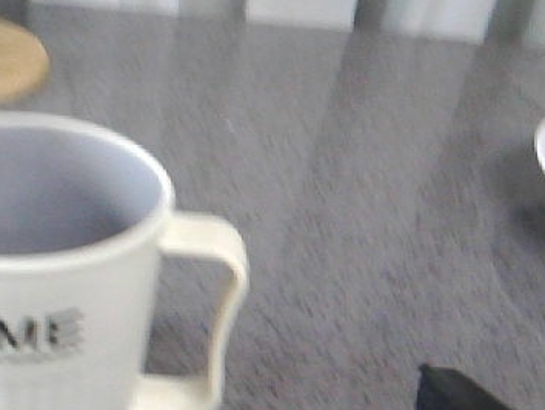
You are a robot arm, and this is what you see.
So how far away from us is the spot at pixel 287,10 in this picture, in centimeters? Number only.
66
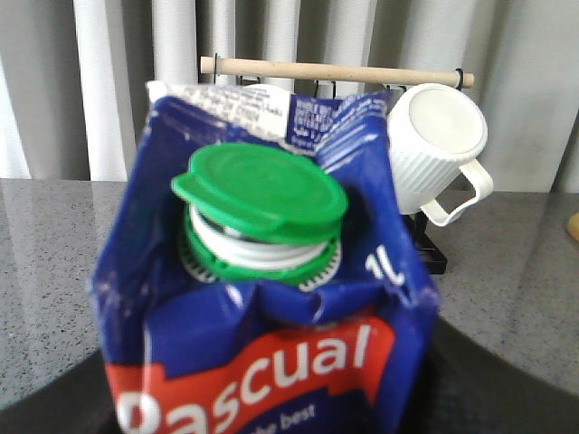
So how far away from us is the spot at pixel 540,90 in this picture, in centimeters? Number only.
59
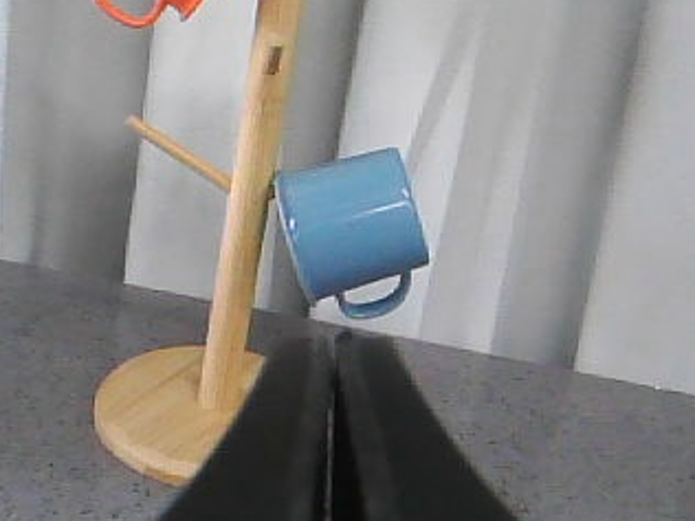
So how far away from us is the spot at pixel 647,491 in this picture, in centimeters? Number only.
63
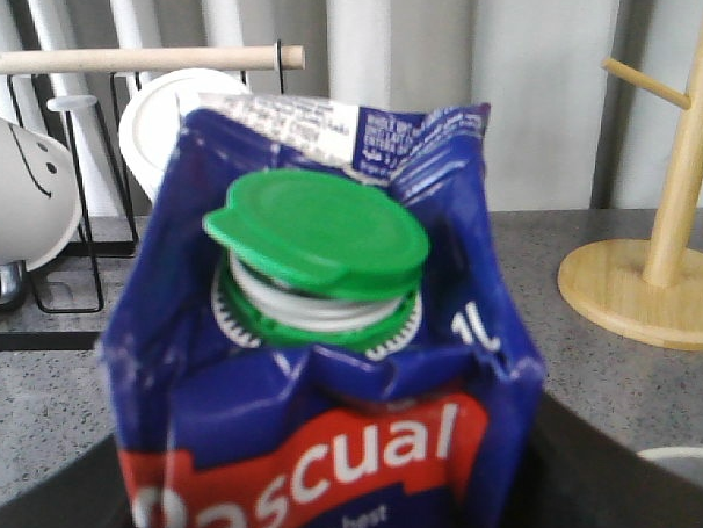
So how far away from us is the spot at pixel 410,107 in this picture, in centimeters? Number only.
52
